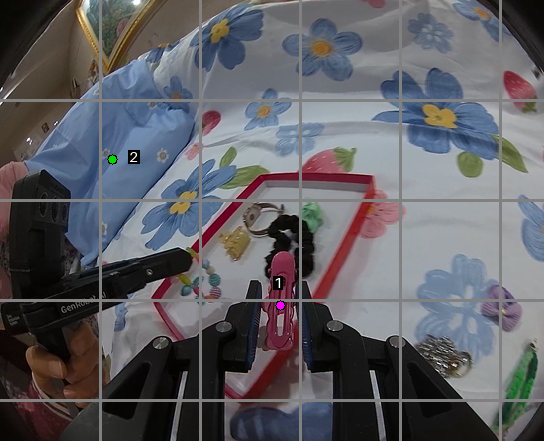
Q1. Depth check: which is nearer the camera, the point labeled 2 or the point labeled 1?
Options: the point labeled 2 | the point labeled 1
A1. the point labeled 1

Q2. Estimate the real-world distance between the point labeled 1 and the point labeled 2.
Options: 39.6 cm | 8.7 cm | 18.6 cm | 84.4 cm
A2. 84.4 cm

